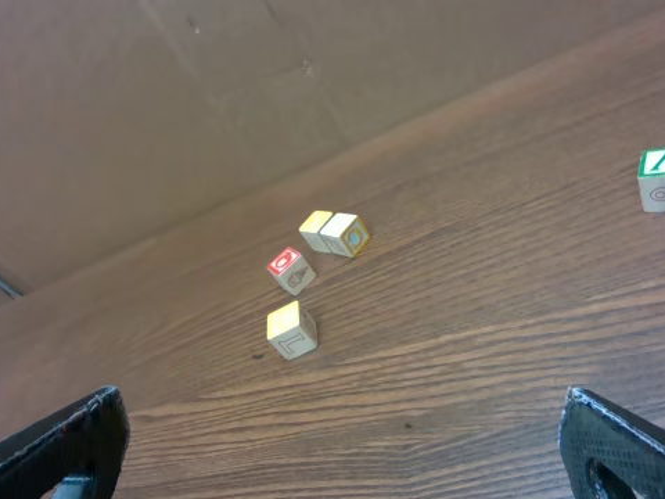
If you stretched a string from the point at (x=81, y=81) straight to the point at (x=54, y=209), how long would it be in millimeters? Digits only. 284
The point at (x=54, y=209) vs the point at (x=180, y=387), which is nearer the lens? point at (x=180, y=387)
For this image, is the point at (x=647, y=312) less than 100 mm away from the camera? no
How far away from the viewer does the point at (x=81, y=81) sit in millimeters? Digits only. 634
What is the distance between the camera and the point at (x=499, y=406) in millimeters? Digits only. 252
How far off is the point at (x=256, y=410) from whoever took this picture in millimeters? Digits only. 349
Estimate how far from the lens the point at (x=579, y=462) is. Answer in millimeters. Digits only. 87
